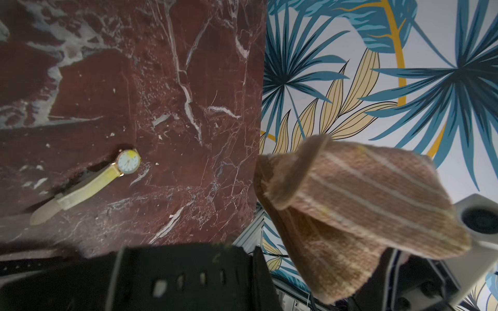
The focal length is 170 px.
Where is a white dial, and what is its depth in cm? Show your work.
Pixel: (129, 161)
Edge pixels: (123, 150), (133, 172)
Apparent size = sqrt((133 - 123)^2 + (172 - 150)^2) = 24 px
True size ≈ 3.1 cm
Distance = focal length * true size / apparent size = 170 * 3.1 / 24 = 22.0 cm
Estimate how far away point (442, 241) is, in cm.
8.9
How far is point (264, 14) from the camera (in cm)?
49.5
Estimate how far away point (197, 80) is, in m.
0.327
